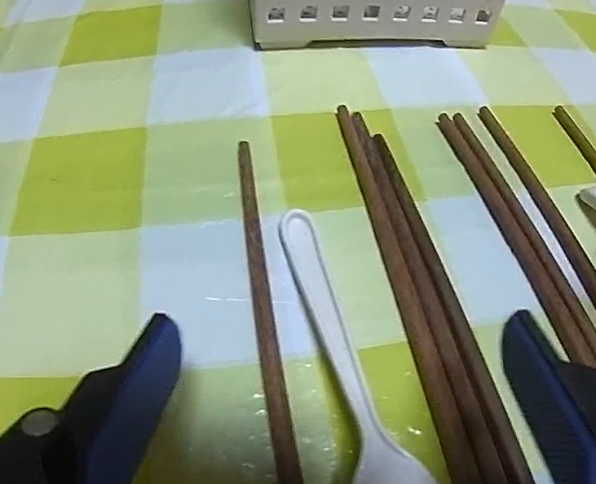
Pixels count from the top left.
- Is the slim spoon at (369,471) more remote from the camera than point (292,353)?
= no
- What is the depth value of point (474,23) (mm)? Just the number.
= 255
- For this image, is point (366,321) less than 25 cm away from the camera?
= yes
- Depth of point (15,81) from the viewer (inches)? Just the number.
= 9.3
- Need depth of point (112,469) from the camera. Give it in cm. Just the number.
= 8.3
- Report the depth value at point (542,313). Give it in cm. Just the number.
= 17.3
